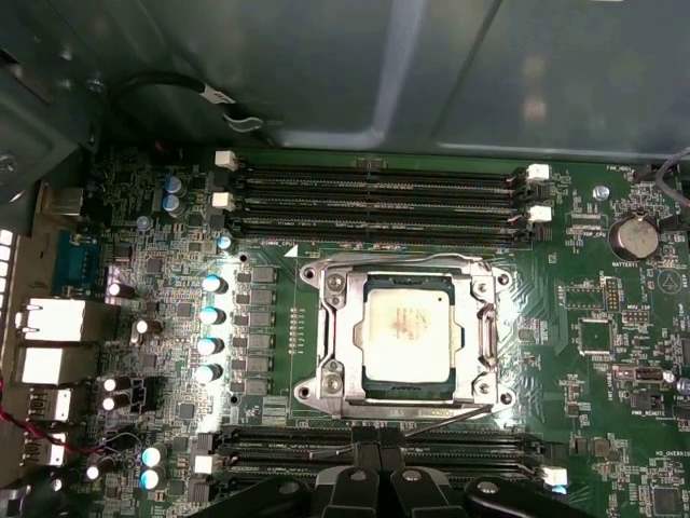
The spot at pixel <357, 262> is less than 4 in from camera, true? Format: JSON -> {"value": false}
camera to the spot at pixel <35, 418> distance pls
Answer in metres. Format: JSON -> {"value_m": 0.178}
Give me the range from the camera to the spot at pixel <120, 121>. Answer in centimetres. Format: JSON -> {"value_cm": 17.5}
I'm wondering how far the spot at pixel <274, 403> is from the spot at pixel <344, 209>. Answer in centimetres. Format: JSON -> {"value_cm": 9.7}
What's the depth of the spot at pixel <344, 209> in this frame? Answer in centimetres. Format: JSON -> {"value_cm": 20.8}
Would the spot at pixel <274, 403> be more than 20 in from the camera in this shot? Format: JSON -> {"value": false}
